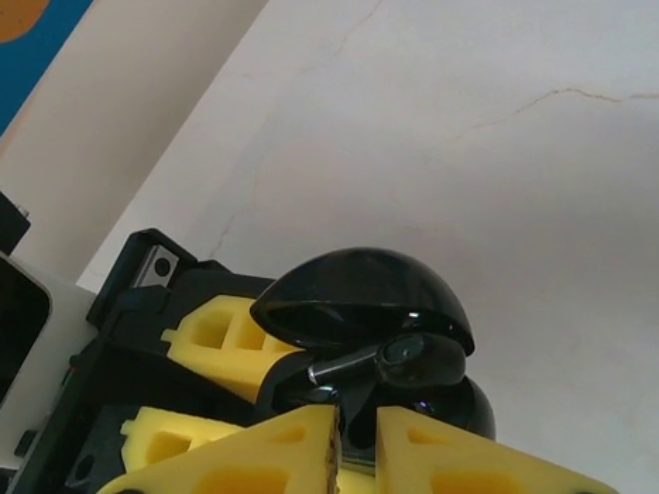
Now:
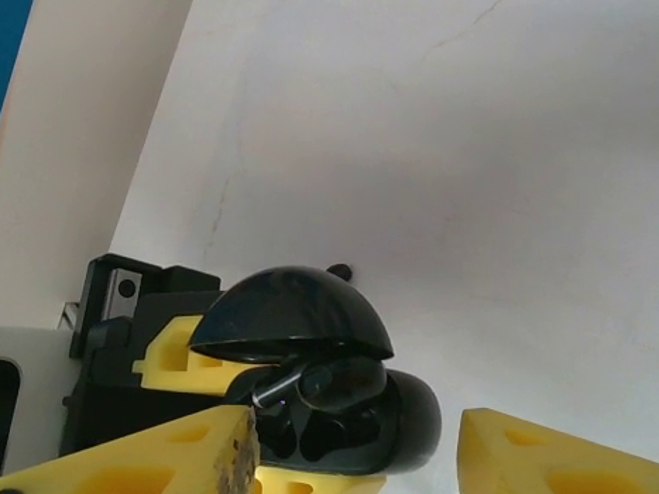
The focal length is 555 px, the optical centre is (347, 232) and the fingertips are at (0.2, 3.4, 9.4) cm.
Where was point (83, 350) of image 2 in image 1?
[107, 312]
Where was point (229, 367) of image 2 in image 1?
[269, 351]
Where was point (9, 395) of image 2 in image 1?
[30, 332]
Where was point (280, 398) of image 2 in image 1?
[333, 380]
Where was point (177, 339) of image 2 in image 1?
[214, 317]
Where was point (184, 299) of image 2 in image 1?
[231, 280]
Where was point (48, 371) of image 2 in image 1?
[64, 326]
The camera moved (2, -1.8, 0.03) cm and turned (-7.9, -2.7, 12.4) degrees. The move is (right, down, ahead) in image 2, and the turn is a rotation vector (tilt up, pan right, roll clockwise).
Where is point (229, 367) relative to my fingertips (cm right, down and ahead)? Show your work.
In image 1: (269, 351)
Lens distortion: small
Corrected for the turn = (269, 351) rotated by (7.9, 2.7, -12.4) degrees = (315, 284)
Shift in x = 315 - 229 = 86 px
Pixels from centre = 315 - 347 = -32 px
Depth = (focal length * move right - pixels from centre * move ahead) / shift = (555 * 2 - (-32) * 0.03) / 86 = (1110 - (-0.96)) / 86 = 1110.96 / 86 = 12.9 cm
Right of the camera = (x - centre x) * depth / focal length = (229 - 347) * 12.9 / 555 = -2.7 cm
Down from the camera = (y - centre y) * depth / focal length = (367 - 232) * 12.9 / 555 = 3.1 cm
From the fingertips = (right, down, depth) - fingertips = (-2.7, 3.1, 12.9) - (0.2, 3.4, 9.4) = (-2.9, -0.3, 3.5) cm
Is that point where the fingertips would close? no
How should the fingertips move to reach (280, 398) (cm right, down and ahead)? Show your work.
In image 1: (333, 380)
Lens distortion: small
Corrected for the turn = (333, 380) rotated by (7.9, 2.7, -12.4) degrees = (382, 298)
Shift in x = 382 - 280 = 102 px
Pixels from centre = 382 - 347 = 35 px
Depth = (focal length * move right - pixels from centre * move ahead) / shift = (555 * 2 - 35 * 0.03) / 102 = (1110 - 1.05) / 102 = 1108.95 / 102 = 10.9 cm
Right of the camera = (x - centre x) * depth / focal length = (280 - 347) * 10.9 / 555 = -1.3 cm
Down from the camera = (y - centre y) * depth / focal length = (398 - 232) * 10.9 / 555 = 3.3 cm
From the fingertips = (right, down, depth) - fingertips = (-1.3, 3.3, 10.9) - (0.2, 3.4, 9.4) = (-1.5, -0.1, 1.5) cm
Is that point where the fingertips would close? maybe
